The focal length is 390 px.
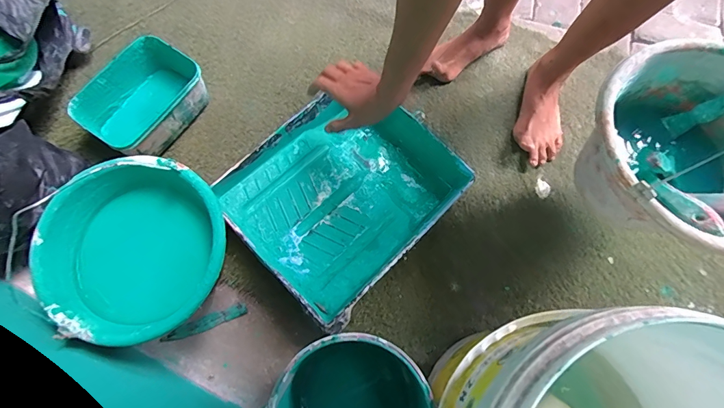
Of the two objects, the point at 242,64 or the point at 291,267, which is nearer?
the point at 291,267

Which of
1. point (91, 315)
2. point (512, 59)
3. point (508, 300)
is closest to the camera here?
point (91, 315)

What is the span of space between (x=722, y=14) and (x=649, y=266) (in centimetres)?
66.3

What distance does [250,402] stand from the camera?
1.964 ft

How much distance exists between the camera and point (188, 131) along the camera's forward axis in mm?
722

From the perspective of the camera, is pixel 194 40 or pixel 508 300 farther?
pixel 194 40

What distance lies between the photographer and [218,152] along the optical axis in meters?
0.72

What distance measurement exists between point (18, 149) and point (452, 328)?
0.71m

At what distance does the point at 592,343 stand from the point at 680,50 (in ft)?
1.37

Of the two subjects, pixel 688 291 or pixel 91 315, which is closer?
pixel 91 315

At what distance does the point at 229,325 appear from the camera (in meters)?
0.63

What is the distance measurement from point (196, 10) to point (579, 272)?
2.949ft

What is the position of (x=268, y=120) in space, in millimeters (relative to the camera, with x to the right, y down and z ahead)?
(-177, -158, 742)

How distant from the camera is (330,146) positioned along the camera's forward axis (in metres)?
0.70

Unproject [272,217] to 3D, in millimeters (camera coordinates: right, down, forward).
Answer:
(-148, 22, 643)

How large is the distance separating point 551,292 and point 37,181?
0.82m

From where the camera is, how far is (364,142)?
721 mm

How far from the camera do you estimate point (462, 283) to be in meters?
0.66

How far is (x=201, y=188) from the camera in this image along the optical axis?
0.54 metres

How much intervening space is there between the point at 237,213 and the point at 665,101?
0.66m

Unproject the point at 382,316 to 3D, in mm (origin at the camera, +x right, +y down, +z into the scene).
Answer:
(32, 181, 630)

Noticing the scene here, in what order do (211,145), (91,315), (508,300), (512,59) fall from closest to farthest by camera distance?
(91,315) < (508,300) < (211,145) < (512,59)

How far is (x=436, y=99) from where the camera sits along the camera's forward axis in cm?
76.8
